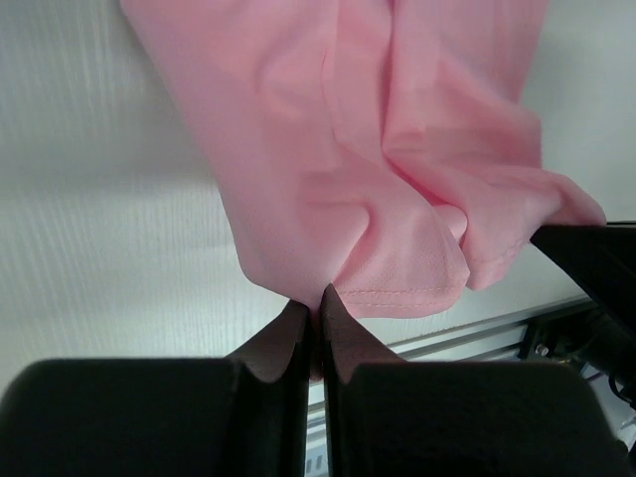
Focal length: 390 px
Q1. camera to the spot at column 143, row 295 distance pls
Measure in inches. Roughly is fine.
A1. Approx. 9 in.

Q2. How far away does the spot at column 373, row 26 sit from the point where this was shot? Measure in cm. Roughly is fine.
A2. Approx. 20 cm.

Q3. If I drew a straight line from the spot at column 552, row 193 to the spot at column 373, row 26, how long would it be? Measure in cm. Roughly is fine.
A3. Approx. 14 cm.

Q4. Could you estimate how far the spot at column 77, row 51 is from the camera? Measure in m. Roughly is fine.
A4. Approx. 0.16 m.

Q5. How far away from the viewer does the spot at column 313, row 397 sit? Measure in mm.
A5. Approx. 311 mm.

